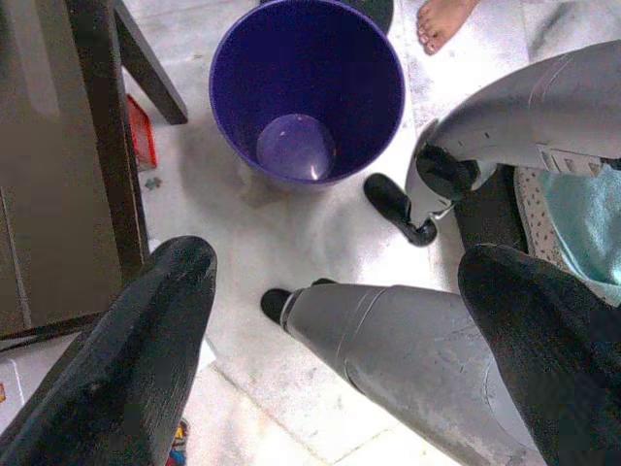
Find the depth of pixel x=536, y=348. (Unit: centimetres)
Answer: 7.3 cm.
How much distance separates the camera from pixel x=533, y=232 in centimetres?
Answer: 63.1 cm.
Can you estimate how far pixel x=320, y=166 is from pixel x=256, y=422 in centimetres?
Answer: 50.1 cm.
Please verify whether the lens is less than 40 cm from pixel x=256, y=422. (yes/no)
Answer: No.
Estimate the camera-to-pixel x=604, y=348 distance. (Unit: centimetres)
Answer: 6.0 cm.
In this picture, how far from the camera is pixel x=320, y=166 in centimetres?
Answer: 78.6 cm.
